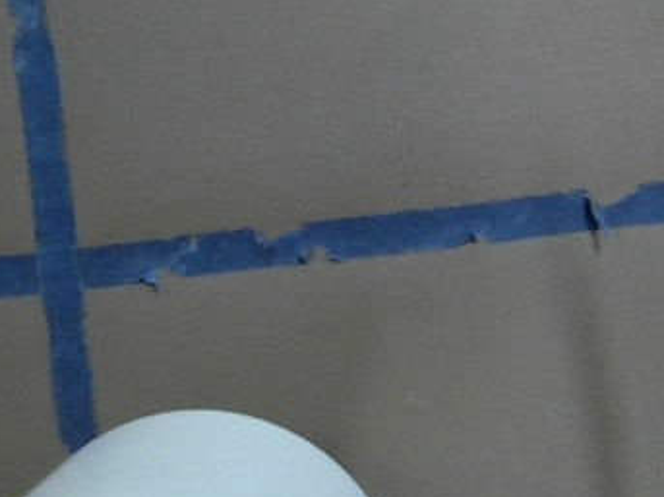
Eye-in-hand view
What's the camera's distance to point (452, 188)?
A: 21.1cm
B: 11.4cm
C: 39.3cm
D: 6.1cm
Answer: A
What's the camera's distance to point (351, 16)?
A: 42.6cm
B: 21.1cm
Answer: B
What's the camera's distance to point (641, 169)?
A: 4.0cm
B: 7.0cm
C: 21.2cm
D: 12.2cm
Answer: C
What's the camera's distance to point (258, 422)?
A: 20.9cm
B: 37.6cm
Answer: A
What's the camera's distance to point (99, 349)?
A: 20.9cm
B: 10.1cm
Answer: A
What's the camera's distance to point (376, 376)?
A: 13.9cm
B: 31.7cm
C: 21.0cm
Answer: C
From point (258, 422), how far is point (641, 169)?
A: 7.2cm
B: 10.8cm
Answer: B
